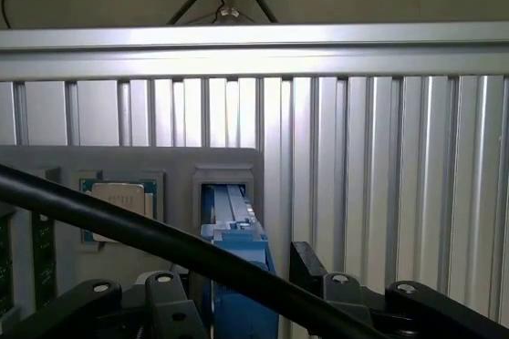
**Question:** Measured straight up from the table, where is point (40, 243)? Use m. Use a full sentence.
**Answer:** Measured up from the table, point (40, 243) is at 0.025m.

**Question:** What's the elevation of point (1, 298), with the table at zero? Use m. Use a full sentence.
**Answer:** Measured up from the table, point (1, 298) is at 0.019m.

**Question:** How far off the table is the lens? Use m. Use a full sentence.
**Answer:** The camera is 0.267m above the table.

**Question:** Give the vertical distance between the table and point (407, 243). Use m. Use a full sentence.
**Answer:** Point (407, 243) is 0.000m above the table.

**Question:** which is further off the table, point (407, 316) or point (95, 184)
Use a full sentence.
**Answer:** The one that's higher is point (407, 316).

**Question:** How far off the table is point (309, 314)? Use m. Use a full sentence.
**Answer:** Relative to the table, the height of point (309, 314) is 0.192m.

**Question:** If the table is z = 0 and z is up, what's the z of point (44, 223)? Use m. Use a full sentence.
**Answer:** Relative to the table, the height of point (44, 223) is 0.020m.

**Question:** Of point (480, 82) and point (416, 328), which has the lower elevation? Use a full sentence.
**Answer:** The one that's lower is point (480, 82).

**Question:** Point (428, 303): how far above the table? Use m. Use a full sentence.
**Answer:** Point (428, 303) is 0.179m above the table.

